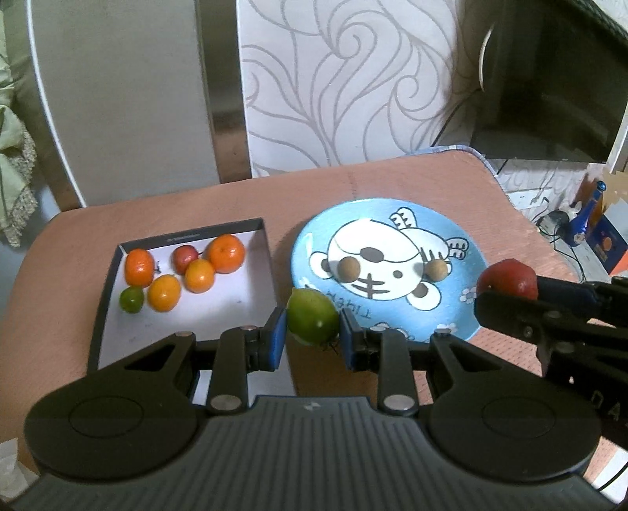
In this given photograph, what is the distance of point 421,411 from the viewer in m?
0.06

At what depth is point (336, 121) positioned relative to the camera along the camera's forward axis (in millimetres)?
524

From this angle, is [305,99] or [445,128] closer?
[305,99]

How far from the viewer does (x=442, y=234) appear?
0.33m

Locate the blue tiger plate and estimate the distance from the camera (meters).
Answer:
(306, 244), 0.303 meters

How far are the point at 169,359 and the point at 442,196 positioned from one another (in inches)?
17.05

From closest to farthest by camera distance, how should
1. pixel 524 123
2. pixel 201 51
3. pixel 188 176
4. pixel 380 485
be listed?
1. pixel 380 485
2. pixel 201 51
3. pixel 188 176
4. pixel 524 123

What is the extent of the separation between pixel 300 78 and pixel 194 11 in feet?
0.73

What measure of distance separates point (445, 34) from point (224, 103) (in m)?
0.45

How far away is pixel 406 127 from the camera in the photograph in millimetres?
565

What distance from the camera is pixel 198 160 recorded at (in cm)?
44.9

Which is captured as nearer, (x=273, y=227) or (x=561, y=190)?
(x=273, y=227)

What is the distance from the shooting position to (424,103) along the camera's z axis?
0.53m

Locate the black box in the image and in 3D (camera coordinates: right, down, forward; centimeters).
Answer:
(103, 303), at (-20.5, 5.5, 22.9)

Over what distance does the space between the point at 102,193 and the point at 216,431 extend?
0.54 metres

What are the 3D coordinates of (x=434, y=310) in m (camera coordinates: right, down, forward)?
(0.119, 0.063, 0.269)

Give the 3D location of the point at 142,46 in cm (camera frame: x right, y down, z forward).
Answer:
(-24.5, -28.7, 29.2)

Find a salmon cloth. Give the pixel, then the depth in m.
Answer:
[353,189], 0.421 m

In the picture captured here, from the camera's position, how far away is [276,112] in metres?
0.48

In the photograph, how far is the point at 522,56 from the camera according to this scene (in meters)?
0.39
